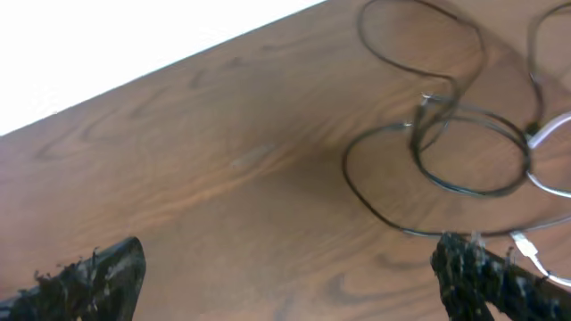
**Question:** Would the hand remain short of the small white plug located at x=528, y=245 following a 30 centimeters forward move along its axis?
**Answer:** no

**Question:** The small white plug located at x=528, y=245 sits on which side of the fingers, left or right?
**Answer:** right

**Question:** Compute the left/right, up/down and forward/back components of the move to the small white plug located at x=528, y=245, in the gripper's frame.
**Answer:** right by 30.7 centimeters, down by 17.7 centimeters and forward by 21.3 centimeters

